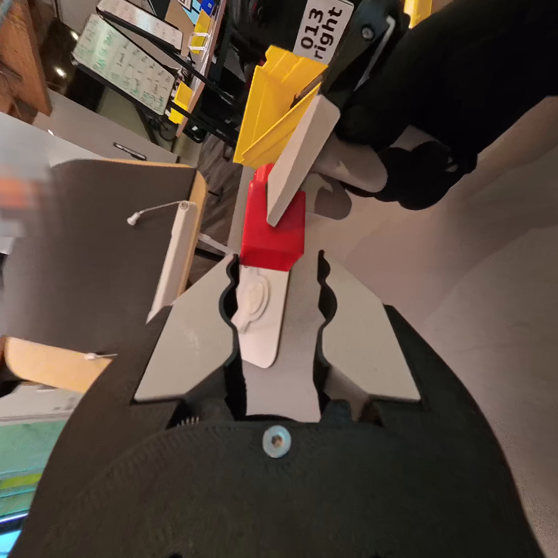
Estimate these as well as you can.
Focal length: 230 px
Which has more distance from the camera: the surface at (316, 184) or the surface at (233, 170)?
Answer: My answer is the surface at (233, 170).
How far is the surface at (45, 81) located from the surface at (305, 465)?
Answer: Around 779.9 cm, point to point.
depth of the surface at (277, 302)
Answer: I'd say 38.9 cm.
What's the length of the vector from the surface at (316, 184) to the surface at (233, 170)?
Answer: Close to 308.4 cm.
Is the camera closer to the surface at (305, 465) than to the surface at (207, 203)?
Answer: Yes.
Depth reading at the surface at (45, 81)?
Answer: Estimated at 474.7 cm.
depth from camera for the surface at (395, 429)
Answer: 5.5 cm from the camera.
